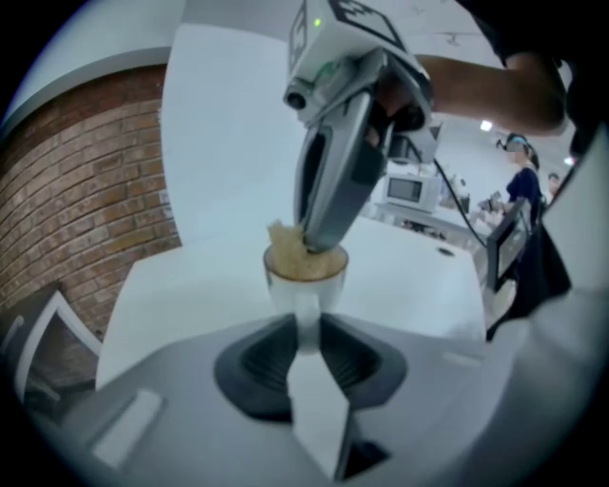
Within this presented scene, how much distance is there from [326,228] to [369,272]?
0.209 metres

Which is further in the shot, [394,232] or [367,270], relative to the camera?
[394,232]

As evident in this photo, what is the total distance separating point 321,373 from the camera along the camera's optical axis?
0.371ft

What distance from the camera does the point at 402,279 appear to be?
231mm

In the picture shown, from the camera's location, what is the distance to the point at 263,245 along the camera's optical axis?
0.353m

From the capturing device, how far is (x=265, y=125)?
372 mm

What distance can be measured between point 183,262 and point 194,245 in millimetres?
89

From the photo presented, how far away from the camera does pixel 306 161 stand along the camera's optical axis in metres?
0.114

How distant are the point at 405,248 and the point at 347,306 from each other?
0.259m

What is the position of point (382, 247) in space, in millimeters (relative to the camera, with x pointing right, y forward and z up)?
(193, 337, -14)

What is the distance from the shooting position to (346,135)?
0.220ft

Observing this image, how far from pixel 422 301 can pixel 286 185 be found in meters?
0.510

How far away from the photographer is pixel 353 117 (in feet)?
0.207

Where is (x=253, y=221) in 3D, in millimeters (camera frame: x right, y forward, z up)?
(-177, 470, 73)

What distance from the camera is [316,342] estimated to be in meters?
0.100

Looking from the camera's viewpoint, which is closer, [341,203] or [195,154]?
[341,203]

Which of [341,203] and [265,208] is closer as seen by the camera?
[341,203]

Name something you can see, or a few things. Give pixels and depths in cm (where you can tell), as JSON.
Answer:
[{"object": "microwave", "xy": [406, 189], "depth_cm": 77.7}, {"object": "clear cup", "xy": [305, 277]}]
